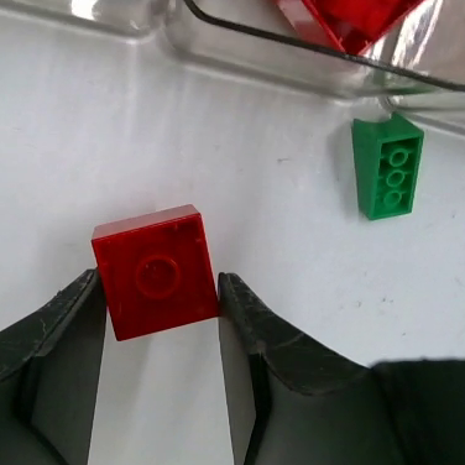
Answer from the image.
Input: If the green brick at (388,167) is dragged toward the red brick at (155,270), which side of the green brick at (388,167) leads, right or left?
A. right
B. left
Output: B
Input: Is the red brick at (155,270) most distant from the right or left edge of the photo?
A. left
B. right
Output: B
